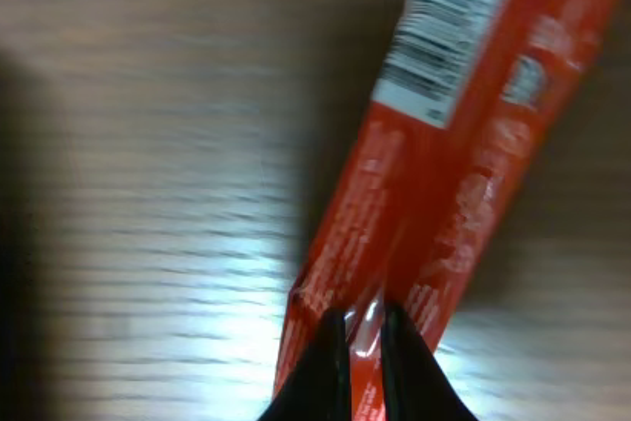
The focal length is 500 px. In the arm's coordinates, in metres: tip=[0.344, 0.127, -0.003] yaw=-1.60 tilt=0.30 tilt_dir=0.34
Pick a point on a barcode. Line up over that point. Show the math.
Barcode: at (438, 17)
Spot straight below the gripper: (352, 351)
Offset right in the picture ~ 0.014 m
Offset up in the picture ~ 0.060 m
Picture right, in the arm's axes = (cos(yaw), sin(yaw)) = (cos(-1.60), sin(-1.60)) = (-0.029, -1.000)
Picture up, in the arm's axes = (-sin(yaw), cos(yaw)) = (1.000, -0.029)
Move = offset right * picture right + offset up * picture up = 0.014 * (-0.029, -1.000) + 0.060 * (1.000, -0.029) = (0.060, -0.016) m
New position = tip + move = (0.344, 0.127) + (0.060, -0.016) = (0.404, 0.111) m
Distance to move = sqrt(0.060**2 + (-0.016)**2) = 0.062 m
Lined up to begin with (within 0.02 m)? 0.062 >= 0.02, so no
